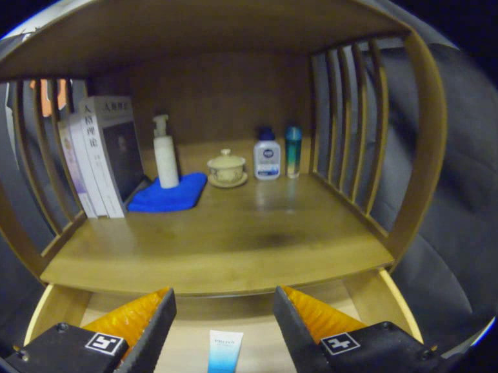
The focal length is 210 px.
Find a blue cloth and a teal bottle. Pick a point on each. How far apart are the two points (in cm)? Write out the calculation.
Blue cloth: pixel (170, 195), depth: about 39.5 cm
Teal bottle: pixel (293, 151), depth: about 44.9 cm
Offset across the image: about 29.1 cm
Depth offset = 44.9 - 39.5 = 5.4 cm
Straight-line distance = sqrt(offset across the image^2 + depth offset^2) = sqrt(29.1^2 + 5.4^2) = 29.6 cm
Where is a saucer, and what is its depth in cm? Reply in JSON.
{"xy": [228, 185], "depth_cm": 43.4}
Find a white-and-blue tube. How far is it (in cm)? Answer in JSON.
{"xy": [223, 359], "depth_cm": 19.4}
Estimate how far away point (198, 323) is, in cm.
25.6
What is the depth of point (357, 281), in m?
0.254
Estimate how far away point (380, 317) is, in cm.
18.3
